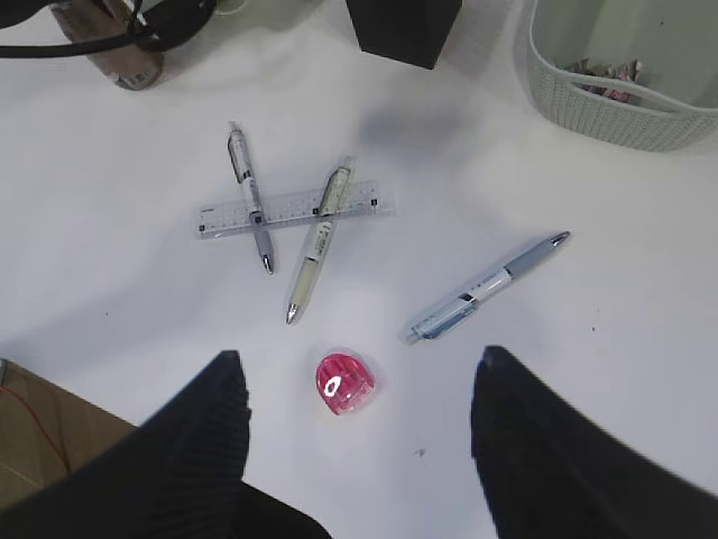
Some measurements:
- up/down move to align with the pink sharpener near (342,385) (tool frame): Down by 18.6 centimeters.
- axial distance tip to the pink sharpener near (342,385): 22.7 centimeters.
